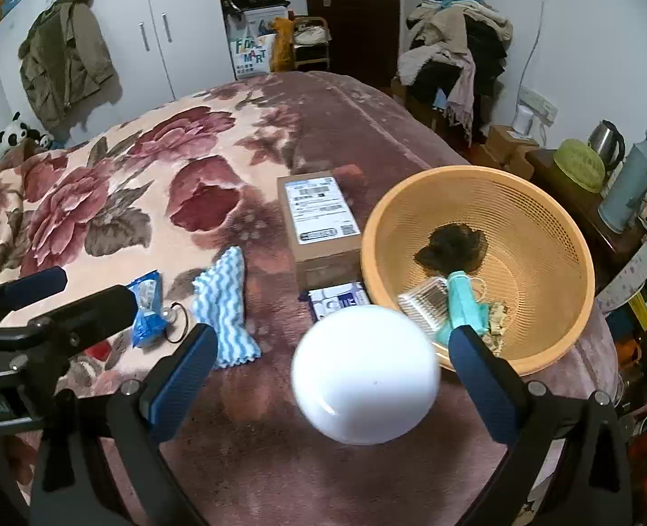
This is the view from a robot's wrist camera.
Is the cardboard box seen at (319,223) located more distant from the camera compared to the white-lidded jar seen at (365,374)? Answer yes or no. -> Yes.
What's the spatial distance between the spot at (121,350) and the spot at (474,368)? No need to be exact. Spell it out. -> Four hundred thirty-eight millimetres.
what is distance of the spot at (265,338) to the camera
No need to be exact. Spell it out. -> Three hundred twenty-three millimetres.
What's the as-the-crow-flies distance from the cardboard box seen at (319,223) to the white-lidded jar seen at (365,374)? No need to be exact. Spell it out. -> Two hundred twenty millimetres.
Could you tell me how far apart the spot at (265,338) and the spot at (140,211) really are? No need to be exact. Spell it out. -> Four hundred twenty-nine millimetres.
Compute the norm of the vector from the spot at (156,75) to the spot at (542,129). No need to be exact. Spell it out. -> Two thousand one hundred eighty-three millimetres.
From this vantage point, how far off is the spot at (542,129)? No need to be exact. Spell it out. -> One thousand thirteen millimetres.
